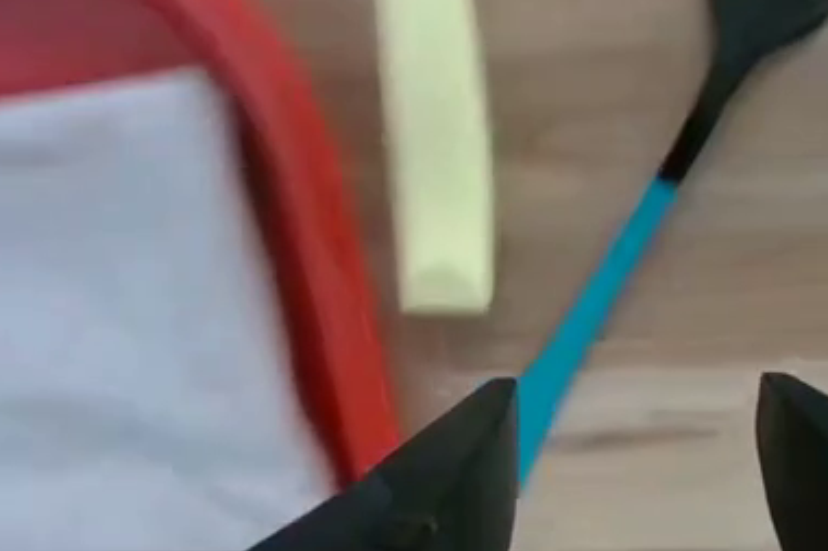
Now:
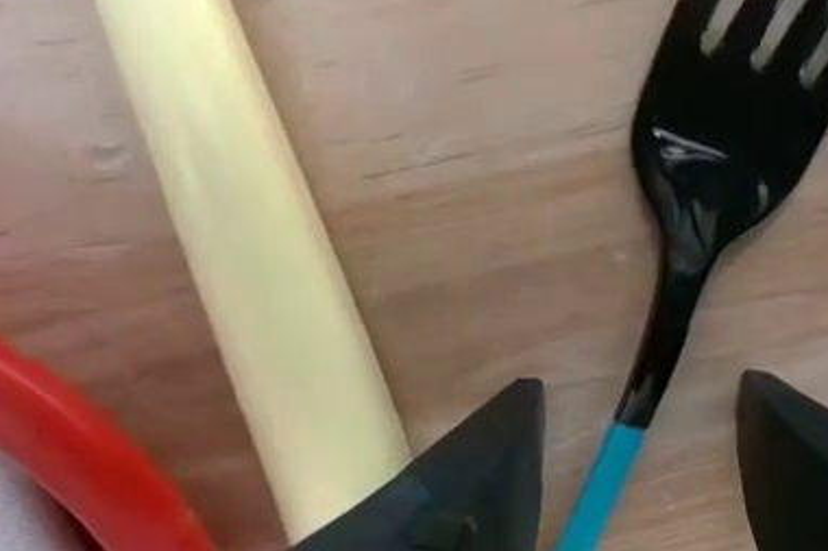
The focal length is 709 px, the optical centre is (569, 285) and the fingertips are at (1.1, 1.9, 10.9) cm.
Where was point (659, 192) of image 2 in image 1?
[720, 4]
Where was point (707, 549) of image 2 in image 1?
[706, 330]
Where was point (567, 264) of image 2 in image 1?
[640, 52]
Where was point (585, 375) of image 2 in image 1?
[633, 146]
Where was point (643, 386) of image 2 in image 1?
[672, 169]
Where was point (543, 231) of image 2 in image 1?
[627, 21]
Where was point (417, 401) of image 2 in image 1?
[507, 148]
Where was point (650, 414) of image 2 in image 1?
[675, 188]
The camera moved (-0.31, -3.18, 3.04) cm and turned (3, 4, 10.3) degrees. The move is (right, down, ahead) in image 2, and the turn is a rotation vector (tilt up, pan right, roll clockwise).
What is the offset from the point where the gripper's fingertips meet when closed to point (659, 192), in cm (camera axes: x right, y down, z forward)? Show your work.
In image 1: (720, 4)
Lens distortion: small
With the camera's turn undone = (720, 4) rotated by (-3, -4, -10.3) degrees = (619, 31)
Shift in y = 31 - 192 = -161 px
Pixels from centre = 31 - 285 = -254 px
Depth = (focal length * move down - pixels from centre * move ahead) / shift = (709 * (-3.18) - (-254) * 3.04) / (-161) = (-2254.62 - (-772.16)) / (-161) = -1482.46 / (-161) = 9.2 cm
Right of the camera = (x - centre x) * depth / focal length = (659 - 569) * 9.2 / 709 = 1.2 cm
Down from the camera = (y - centre y) * depth / focal length = (192 - 285) * 9.2 / 709 = -1.2 cm
From the fingertips = (right, down, depth) - fingertips = (1.2, -1.2, 9.2) - (1.1, 1.9, 10.9) = (0.1, -3.1, -1.7) cm
Between the fingers? no
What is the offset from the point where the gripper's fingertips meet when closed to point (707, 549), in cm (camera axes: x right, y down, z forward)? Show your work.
In image 1: (706, 330)
Lens distortion: small
With the camera's turn undone = (706, 330) rotated by (-3, -4, -10.3) degrees = (665, 346)
Shift in y = 346 - 549 = -203 px
Pixels from centre = 346 - 285 = 61 px
Depth = (focal length * move down - pixels from centre * move ahead) / shift = (709 * (-3.18) - 61 * 3.04) / (-203) = (-2254.62 - 185.44) / (-203) = -2440.06 / (-203) = 12.0 cm
Right of the camera = (x - centre x) * depth / focal length = (707 - 569) * 12.0 / 709 = 2.3 cm
Down from the camera = (y - centre y) * depth / focal length = (549 - 285) * 12.0 / 709 = 4.5 cm
From the fingertips = (right, down, depth) - fingertips = (2.3, 4.5, 12.0) - (1.1, 1.9, 10.9) = (1.2, 2.6, 1.1) cm
Between the fingers? no
